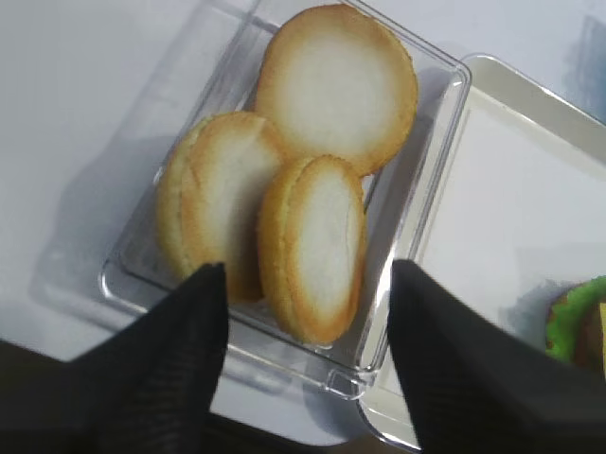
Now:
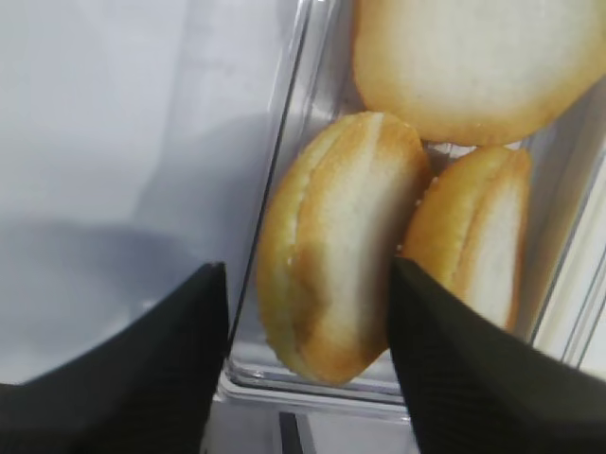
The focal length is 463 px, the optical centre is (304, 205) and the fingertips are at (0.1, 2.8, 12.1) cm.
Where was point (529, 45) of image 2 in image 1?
[359, 115]
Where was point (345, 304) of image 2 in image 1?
[218, 217]
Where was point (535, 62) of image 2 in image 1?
[363, 126]
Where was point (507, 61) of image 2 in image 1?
[346, 122]
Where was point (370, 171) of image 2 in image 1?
[253, 146]
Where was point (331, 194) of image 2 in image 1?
[224, 141]
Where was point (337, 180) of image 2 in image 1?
[230, 136]
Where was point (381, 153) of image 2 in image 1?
[261, 141]
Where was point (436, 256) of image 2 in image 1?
[278, 191]
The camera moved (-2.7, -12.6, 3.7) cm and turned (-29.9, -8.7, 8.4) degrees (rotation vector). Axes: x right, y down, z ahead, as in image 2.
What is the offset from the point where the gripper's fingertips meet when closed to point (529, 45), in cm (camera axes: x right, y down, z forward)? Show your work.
Same point in image 1: (359, 115)
Lens distortion: small
Corrected for the turn = (359, 115) rotated by (29.9, 8.7, -8.4) degrees = (422, -223)
Shift in y = -223 − 45 = -268 px
Pixels from centre = -223 − 205 = -428 px
Depth = (focal length × move down − pixels from centre × move ahead) ÷ shift = (463 × (-12.6) − (-428) × 3.7) ÷ (-268) = (-5833.8 − (-1583.6)) ÷ (-268) = -4250.2 ÷ (-268) = 15.9 cm
Right of the camera = (x − centre x) × depth ÷ focal length = (529 − 304) × 15.9 ÷ 463 = 7.7 cm
Down from the camera = (y − centre y) × depth ÷ focal length = (45 − 205) × 15.9 ÷ 463 = -5.5 cm
Offset = (right, down, depth) − fingertips = (7.7, -5.5, 15.9) − (0.1, 2.8, 12.1) = (7.6, -8.3, 3.8) cm
Would the fingertips close on that exact spot? no
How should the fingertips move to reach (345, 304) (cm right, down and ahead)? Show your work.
Same point in image 1: (218, 217)
Lens distortion: small
Corrected for the turn = (218, 217) rotated by (29.9, 8.7, -8.4) degrees = (268, -33)
Shift in y = -33 − 304 = -337 px
Pixels from centre = -33 − 205 = -238 px
Depth = (focal length × move down − pixels from centre × move ahead) ÷ shift = (463 × (-12.6) − (-238) × 3.7) ÷ (-337) = (-5833.8 − (-880.6)) ÷ (-337) = -4953.2 ÷ (-337) = 14.7 cm
Right of the camera = (x − centre x) × depth ÷ focal length = (345 − 304) × 14.7 ÷ 463 = 1.3 cm
Down from the camera = (y − centre y) × depth ÷ focal length = (304 − 205) × 14.7 ÷ 463 = 3.1 cm
Offset = (right, down, depth) − fingertips = (1.3, 3.1, 14.7) − (0.1, 2.8, 12.1) = (1.2, 0.3, 2.6) cm
Would the fingertips close on that exact spot? no
